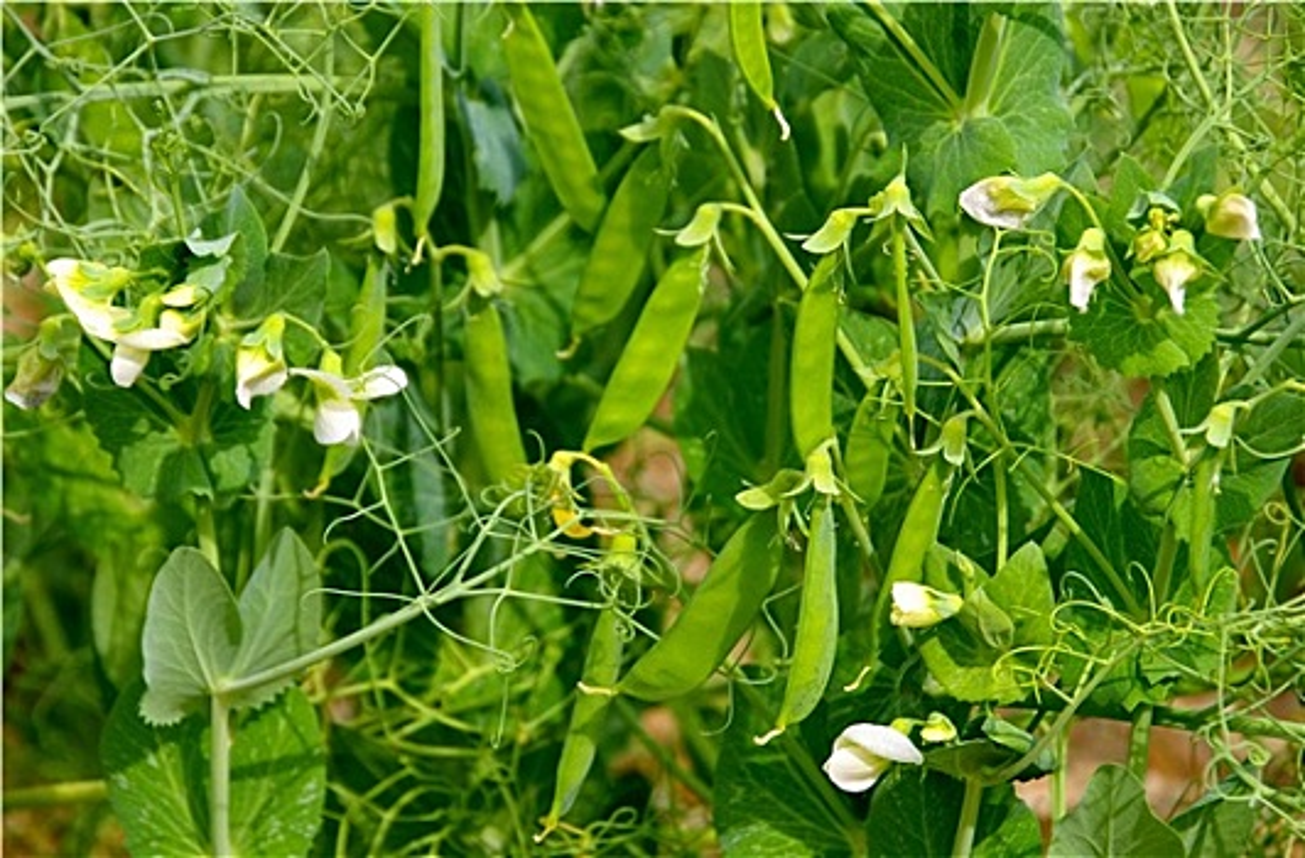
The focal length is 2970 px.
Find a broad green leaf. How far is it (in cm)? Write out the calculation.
Pixel: (278, 614)
Opposite edges: (253, 704), (298, 538)
Span in pixels = √((298 − 253)² + (704 − 538)²) = 172 px
True span ≈ 5.2 cm
Depth = focal length × true span ÷ span in pixels = 2970 × 5.2 ÷ 172 = 89.8 cm
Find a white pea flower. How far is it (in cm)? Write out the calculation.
Pixel: (347, 398)
Opposite edges: (312, 427), (396, 366)
Span in pixels = √((396 − 312)² + (427 − 366)²) = 104 px
True span ≈ 3.0 cm
Depth = focal length × true span ÷ span in pixels = 2970 × 3.0 ÷ 104 = 85.7 cm
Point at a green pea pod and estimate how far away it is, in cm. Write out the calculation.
Pixel: (813, 626)
Opposite edges: (798, 721), (827, 498)
Span in pixels = √((827 − 798)² + (721 − 498)²) = 225 px
True span ≈ 6.2 cm
Depth = focal length × true span ÷ span in pixels = 2970 × 6.2 ÷ 225 = 81.8 cm
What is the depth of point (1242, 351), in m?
0.860
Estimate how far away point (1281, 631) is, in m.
0.851
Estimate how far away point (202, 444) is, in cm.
90.8
